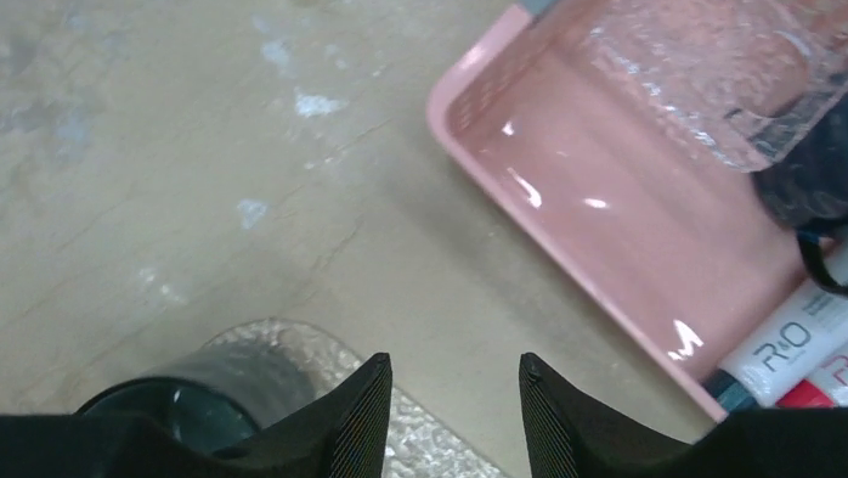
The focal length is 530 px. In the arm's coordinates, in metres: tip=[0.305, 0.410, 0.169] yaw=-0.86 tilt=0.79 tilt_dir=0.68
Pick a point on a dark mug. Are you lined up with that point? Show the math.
Dark mug: at (842, 170)
Spot straight below the gripper: (449, 308)
Error right in the image: about 0.170 m
Error up in the image: about 0.064 m
Image right, in the arm's axes = (cos(yaw), sin(yaw)) = (cos(-0.86), sin(-0.86)) = (0.652, -0.758)
Image up, in the arm's axes = (-sin(yaw), cos(yaw)) = (0.758, 0.652)
Move = error right * image right + error up * image up = 0.170 * (0.652, -0.758) + 0.064 * (0.758, 0.652) = (0.159, -0.087) m
Goal = tip + move = (0.305, 0.410) + (0.159, -0.087) = (0.464, 0.323) m
Length of the move = sqrt(0.159^2 + (-0.087)^2) = 0.181 m
Lined up (within 0.02 m)? 0.181 >= 0.02, so no
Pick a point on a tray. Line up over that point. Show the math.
Tray: at (610, 158)
Spot straight below the gripper: (449, 308)
Error right in the image: about 0.092 m
Error up in the image: about 0.084 m
Image right, in the arm's axes = (cos(yaw), sin(yaw)) = (cos(-0.86), sin(-0.86)) = (0.652, -0.758)
Image up, in the arm's axes = (-sin(yaw), cos(yaw)) = (0.758, 0.652)
Move = error right * image right + error up * image up = 0.092 * (0.652, -0.758) + 0.084 * (0.758, 0.652) = (0.124, -0.015) m
Goal = tip + move = (0.305, 0.410) + (0.124, -0.015) = (0.429, 0.395) m
Length of the move = sqrt(0.124^2 + (-0.015)^2) = 0.125 m
Lined up already (within 0.02 m)? 0.125 >= 0.02, so no
